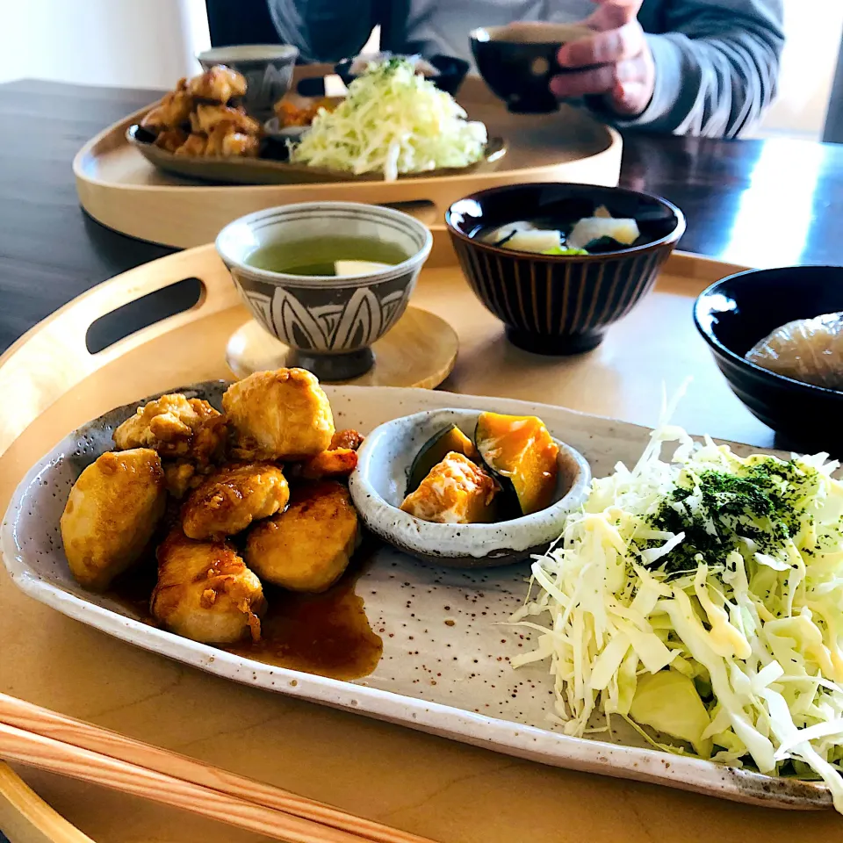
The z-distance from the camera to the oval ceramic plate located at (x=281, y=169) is 0.81 m.
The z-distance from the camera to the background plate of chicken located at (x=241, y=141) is 0.82 m.
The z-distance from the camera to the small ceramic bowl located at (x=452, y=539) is 0.48 m.
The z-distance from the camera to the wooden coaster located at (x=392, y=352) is 0.62 m.
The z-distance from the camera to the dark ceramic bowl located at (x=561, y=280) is 0.59 m.
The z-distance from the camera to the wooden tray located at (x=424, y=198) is 0.76 m.
